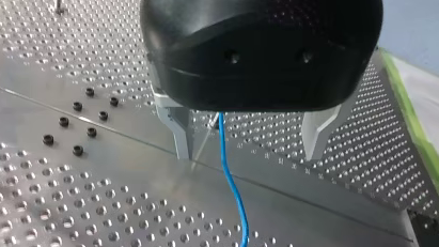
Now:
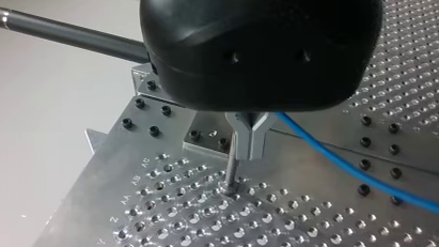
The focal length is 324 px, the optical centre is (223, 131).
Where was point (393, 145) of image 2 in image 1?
[103, 112]
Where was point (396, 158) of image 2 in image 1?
[102, 122]
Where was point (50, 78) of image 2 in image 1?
out of view
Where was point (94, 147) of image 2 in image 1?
out of view
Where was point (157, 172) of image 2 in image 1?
out of view
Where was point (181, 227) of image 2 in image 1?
out of view
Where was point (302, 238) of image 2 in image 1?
out of view
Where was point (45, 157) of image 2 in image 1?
out of view
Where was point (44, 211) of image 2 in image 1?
out of view
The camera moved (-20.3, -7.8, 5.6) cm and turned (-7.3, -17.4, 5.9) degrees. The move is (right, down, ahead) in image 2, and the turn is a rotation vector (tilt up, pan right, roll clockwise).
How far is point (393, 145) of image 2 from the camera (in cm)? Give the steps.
In image 1: (103, 112)
Lens distortion: small
With the camera's turn undone = (103, 112) rotated by (7.3, 17.4, -5.9) degrees = (202, 79)
Disparity in x = 202 − 393 = -191 px
Pixels from centre = 202 − 223 = -21 px
Depth = (focal length × move right − pixels from centre × move ahead) ÷ disparity = (324 × (-20.3) − (-21) × 5.6) ÷ (-191) = (-6577.2 − (-117.6)) ÷ (-191) = -6459.6 ÷ (-191) = 33.8 cm
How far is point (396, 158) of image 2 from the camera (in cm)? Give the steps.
In image 1: (102, 122)
Lens distortion: small
With the camera's turn undone = (102, 122) rotated by (7.3, 17.4, -5.9) degrees = (203, 89)
Disparity in x = 203 − 396 = -193 px
Pixels from centre = 203 − 223 = -20 px
Depth = (focal length × move right − pixels from centre × move ahead) ÷ disparity = (324 × (-20.3) − (-20) × 5.6) ÷ (-193) = (-6577.2 − (-112)) ÷ (-193) = -6465.2 ÷ (-193) = 33.5 cm
